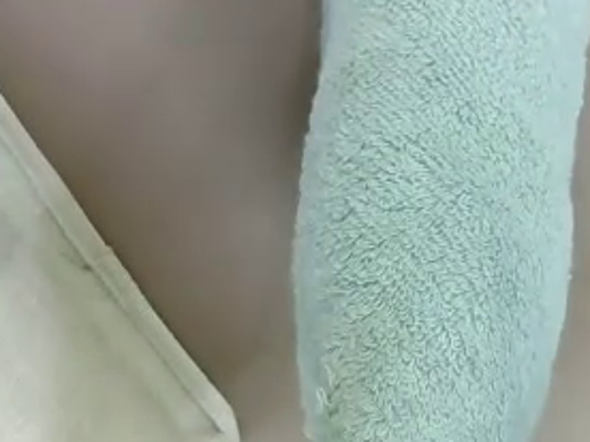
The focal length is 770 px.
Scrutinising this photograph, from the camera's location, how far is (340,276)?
0.141 m

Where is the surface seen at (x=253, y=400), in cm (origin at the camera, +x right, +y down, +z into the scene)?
(-1.9, 7.4, 31.7)

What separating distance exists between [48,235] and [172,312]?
0.064 m

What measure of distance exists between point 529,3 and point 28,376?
0.540 ft

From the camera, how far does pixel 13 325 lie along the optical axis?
0.710 feet

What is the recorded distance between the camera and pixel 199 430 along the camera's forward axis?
290mm

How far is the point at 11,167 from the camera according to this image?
0.868 ft

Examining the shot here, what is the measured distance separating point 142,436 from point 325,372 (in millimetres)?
133

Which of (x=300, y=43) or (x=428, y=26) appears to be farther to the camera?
(x=300, y=43)

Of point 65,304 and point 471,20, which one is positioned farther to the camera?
point 65,304

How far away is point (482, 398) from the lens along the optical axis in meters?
0.126

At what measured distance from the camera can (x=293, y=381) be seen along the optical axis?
313mm

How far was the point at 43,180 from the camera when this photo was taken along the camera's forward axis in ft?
0.915

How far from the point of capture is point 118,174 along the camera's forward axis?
0.286 metres

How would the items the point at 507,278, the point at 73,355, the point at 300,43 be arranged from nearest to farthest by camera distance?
the point at 507,278 → the point at 73,355 → the point at 300,43

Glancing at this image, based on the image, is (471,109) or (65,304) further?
(65,304)

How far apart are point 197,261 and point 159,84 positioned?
69 mm

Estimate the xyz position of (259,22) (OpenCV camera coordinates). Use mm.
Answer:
(-14, -68, 264)

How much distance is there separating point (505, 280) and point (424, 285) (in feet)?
0.052

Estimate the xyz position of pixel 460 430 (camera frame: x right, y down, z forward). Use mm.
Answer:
(27, 35, 122)

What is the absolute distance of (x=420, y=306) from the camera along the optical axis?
132mm

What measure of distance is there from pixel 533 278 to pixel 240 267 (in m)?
0.169

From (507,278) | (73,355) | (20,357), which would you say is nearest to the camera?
(507,278)
